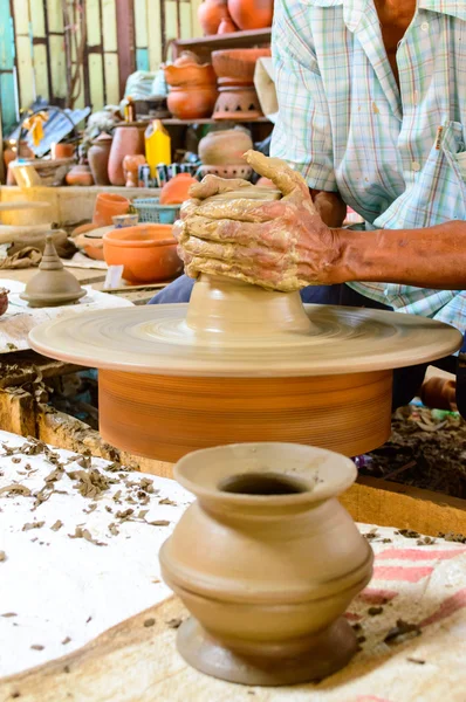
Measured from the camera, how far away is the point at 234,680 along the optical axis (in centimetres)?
111

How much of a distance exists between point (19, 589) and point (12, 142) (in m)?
8.92

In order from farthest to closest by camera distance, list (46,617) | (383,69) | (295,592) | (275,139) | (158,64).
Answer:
(158,64), (275,139), (383,69), (46,617), (295,592)

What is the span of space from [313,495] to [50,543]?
74 cm

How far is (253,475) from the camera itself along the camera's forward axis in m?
1.17

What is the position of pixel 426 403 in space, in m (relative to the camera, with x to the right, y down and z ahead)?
(0.82, 0.22, 3.50)

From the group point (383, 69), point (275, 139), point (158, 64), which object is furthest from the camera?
point (158, 64)

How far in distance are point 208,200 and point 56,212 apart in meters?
6.55

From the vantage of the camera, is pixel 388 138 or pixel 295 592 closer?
pixel 295 592

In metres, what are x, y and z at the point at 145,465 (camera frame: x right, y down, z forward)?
(-0.22, 0.29, 2.13)

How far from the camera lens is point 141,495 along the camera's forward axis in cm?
183

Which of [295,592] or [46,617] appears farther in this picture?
[46,617]

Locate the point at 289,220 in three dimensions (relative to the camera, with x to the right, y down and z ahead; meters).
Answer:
(0.12, -0.27, 1.74)

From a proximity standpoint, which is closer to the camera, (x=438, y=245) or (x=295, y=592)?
(x=295, y=592)

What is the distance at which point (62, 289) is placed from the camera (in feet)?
10.5

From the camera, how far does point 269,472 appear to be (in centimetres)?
117

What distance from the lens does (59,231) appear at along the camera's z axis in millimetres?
5102

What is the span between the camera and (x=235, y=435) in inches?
67.0

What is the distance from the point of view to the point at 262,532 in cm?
107

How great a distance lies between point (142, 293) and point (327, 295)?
128 centimetres

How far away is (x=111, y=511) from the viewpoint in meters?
1.75

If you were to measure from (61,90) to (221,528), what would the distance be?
10.2 meters

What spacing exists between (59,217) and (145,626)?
7.18m
